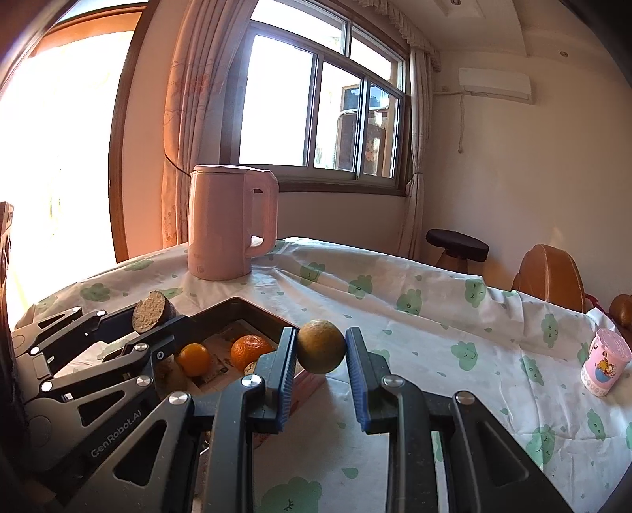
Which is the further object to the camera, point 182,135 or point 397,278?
point 182,135

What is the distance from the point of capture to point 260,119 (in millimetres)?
1154

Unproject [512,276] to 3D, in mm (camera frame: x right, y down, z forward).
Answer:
(1890, 39, 1804)

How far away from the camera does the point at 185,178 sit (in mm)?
841

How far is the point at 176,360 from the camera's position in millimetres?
212

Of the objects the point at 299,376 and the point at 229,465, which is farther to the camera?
the point at 299,376

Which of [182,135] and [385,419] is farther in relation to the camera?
[182,135]

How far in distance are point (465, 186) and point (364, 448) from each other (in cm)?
252.9

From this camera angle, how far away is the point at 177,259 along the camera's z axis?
465mm

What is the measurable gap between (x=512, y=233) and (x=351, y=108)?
6.029ft

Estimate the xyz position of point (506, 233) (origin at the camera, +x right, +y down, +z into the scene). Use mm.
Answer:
(1796, -367, 1793)

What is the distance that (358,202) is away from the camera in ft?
5.921

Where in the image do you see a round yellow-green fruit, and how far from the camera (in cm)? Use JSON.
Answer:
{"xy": [320, 345], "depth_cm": 10.6}

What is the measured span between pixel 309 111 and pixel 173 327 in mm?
1598

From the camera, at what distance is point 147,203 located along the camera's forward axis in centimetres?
83.5

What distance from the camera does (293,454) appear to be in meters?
0.159

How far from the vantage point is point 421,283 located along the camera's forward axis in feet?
1.311

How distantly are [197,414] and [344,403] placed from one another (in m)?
0.186
